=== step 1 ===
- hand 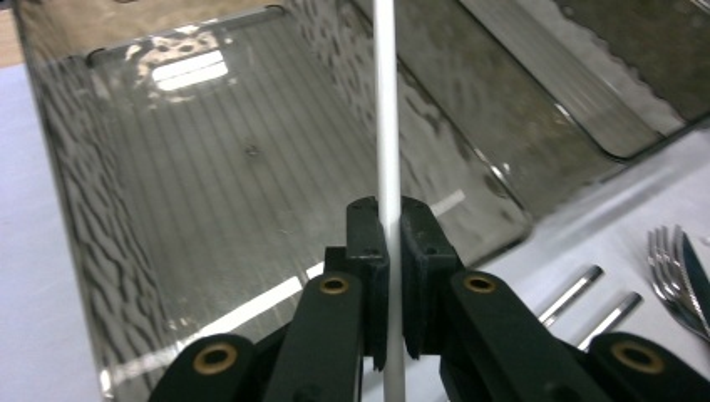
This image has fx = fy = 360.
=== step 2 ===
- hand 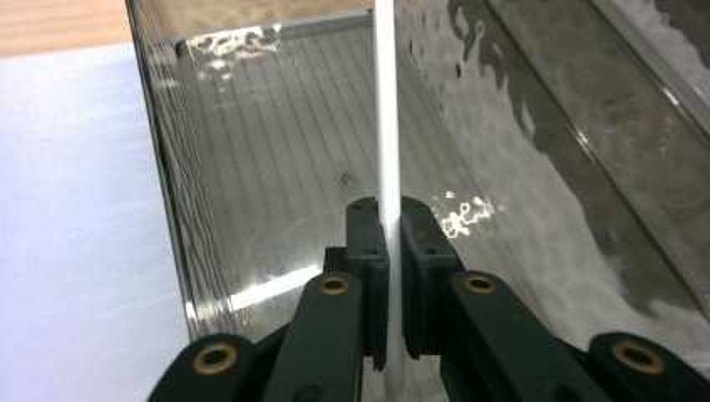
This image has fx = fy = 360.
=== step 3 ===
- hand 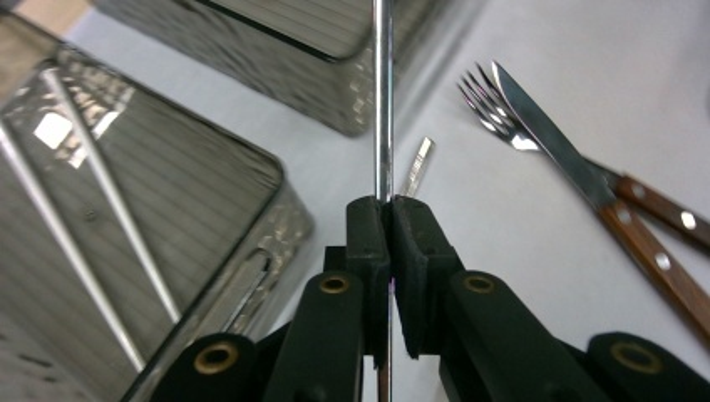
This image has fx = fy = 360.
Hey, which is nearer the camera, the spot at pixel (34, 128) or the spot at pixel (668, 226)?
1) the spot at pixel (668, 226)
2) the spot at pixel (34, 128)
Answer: 1
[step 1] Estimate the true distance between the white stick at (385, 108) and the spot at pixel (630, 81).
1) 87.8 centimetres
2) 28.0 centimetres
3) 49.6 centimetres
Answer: 2
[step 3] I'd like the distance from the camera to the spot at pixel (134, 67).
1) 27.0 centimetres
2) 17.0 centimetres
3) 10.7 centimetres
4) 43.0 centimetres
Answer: 1
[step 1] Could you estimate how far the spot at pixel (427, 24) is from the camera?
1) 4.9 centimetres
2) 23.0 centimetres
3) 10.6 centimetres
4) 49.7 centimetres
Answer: 2
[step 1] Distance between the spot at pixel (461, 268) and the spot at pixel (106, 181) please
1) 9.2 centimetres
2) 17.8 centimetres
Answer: 2
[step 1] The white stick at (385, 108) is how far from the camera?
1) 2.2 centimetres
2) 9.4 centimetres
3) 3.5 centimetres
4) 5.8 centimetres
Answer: 2
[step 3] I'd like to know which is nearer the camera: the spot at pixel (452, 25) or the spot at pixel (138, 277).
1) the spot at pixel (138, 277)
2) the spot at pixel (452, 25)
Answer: 1
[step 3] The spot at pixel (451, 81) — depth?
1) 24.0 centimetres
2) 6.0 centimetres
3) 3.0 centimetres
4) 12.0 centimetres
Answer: 1
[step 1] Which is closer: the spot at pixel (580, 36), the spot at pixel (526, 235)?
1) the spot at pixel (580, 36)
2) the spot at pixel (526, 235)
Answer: 2
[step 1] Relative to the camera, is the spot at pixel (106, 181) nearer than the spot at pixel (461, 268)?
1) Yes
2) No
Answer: 2
